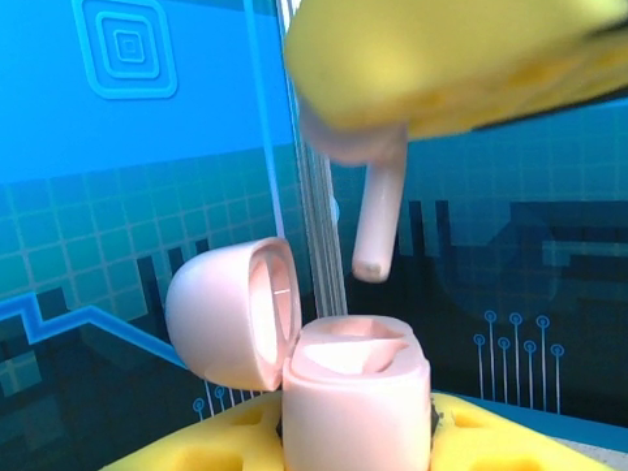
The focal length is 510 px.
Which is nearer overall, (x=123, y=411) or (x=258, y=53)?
(x=123, y=411)

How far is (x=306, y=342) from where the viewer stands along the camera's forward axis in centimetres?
7.7

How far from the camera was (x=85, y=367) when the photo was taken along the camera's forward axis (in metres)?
0.56

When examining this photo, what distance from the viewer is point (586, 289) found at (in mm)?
622

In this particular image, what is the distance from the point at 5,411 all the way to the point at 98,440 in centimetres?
10.7

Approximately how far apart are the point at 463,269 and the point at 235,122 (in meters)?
0.39

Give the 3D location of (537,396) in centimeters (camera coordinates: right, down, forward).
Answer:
(31.8, 22.9, 69.4)

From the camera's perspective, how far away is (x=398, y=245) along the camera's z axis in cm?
77.9

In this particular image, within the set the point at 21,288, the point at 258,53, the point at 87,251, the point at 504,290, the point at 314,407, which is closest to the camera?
the point at 314,407

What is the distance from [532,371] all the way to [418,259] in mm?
226

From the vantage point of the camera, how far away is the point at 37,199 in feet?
1.70

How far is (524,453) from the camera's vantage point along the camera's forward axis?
2.69 inches

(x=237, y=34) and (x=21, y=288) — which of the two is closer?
(x=21, y=288)

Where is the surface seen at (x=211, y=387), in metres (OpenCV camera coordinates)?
(-0.136, 0.204, 0.689)

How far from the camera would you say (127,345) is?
0.59 meters

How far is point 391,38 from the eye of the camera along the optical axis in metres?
0.06

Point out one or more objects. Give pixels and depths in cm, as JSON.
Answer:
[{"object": "pale pink earbud", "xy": [375, 221], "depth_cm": 7.8}, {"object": "pale pink charging case", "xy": [355, 443], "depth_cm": 6.6}]

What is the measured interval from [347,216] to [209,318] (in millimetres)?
746
